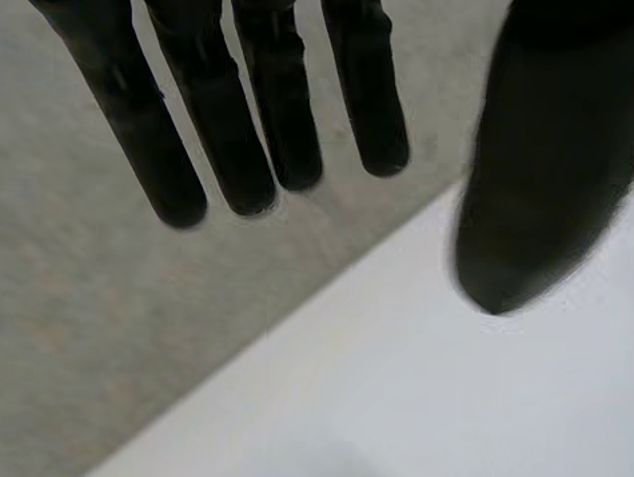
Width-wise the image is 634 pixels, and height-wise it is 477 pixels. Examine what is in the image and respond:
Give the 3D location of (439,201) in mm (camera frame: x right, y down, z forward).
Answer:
(173, -53, 730)

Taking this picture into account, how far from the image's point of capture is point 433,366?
0.454 metres

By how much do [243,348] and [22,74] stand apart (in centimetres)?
36.6

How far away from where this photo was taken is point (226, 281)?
626 millimetres

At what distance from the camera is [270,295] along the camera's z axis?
2.134 feet

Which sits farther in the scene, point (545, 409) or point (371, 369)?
point (371, 369)

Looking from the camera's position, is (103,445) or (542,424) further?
(103,445)

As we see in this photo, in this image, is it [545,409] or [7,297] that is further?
[7,297]

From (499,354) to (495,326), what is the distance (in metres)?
0.038

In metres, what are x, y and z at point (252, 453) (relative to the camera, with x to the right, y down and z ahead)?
(-0.057, 0.192, 0.466)

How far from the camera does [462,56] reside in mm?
743

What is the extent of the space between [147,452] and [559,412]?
41.2cm

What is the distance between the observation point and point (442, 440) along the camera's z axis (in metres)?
0.379

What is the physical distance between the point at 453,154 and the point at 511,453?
495 millimetres

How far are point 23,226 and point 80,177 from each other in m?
0.072

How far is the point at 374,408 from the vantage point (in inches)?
17.45

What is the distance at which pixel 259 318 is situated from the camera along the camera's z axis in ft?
2.120

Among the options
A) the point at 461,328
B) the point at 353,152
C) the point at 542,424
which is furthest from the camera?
the point at 353,152

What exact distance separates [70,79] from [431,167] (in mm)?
456

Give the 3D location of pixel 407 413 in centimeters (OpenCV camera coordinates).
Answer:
(7.4, 14.2, 41.8)

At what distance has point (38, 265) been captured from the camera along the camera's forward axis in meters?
0.541

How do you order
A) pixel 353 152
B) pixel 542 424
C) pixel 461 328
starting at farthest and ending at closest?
pixel 353 152
pixel 461 328
pixel 542 424

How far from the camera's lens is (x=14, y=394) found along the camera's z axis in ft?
1.783
